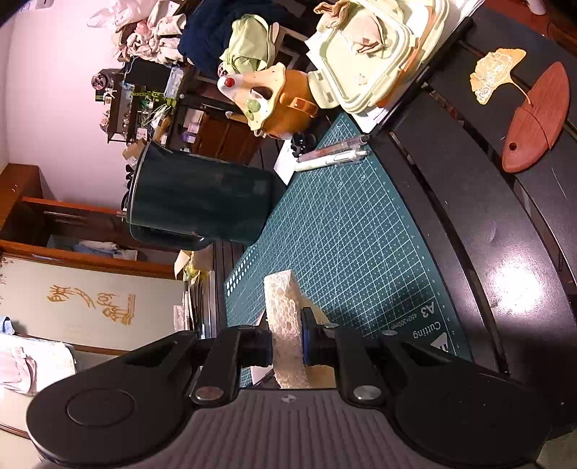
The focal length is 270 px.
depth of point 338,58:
26 centimeters.
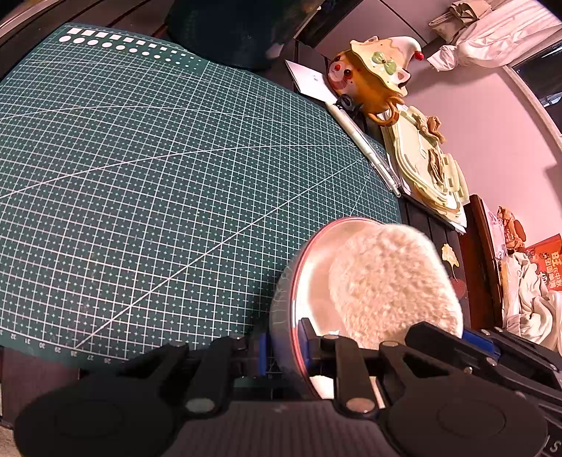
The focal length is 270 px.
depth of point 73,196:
14 centimeters.
